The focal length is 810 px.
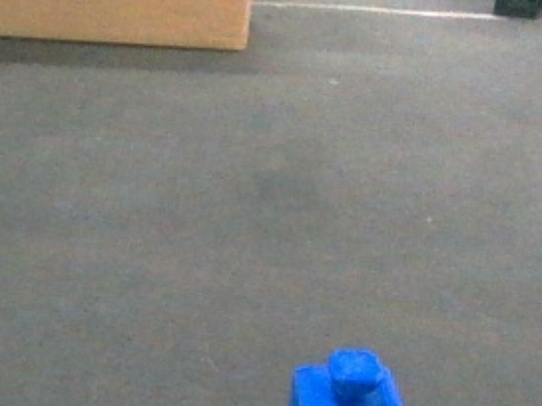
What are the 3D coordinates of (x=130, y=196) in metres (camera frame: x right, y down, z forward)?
(-0.123, -0.005, 0.702)

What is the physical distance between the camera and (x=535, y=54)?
128.2 cm

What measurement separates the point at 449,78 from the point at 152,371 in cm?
76.3

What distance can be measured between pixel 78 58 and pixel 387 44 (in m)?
0.472

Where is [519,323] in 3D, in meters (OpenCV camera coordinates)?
(0.167, 0.083, 0.553)

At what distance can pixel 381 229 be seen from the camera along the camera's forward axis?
0.673 metres

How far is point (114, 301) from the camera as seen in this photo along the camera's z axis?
1.766ft

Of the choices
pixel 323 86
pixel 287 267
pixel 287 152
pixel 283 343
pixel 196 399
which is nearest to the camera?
pixel 196 399

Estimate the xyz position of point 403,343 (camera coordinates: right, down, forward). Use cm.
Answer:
(8.4, 9.1, 51.7)

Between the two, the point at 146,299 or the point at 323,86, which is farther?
the point at 323,86

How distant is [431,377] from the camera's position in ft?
1.591

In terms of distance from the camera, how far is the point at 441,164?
82.9cm

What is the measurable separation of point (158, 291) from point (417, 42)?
0.867 metres

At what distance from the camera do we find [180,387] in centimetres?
45.7

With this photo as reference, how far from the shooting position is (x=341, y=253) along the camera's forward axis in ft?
2.061

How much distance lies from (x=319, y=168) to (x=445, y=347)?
0.311 meters

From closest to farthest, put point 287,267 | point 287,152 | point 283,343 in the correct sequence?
point 283,343 → point 287,267 → point 287,152

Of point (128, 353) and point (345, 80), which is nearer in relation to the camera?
point (128, 353)

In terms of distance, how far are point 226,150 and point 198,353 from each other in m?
0.357

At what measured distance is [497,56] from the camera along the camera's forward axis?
1.253 meters

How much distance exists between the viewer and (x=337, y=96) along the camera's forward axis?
3.304 feet

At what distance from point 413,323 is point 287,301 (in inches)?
3.36

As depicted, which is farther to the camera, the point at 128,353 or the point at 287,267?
the point at 287,267
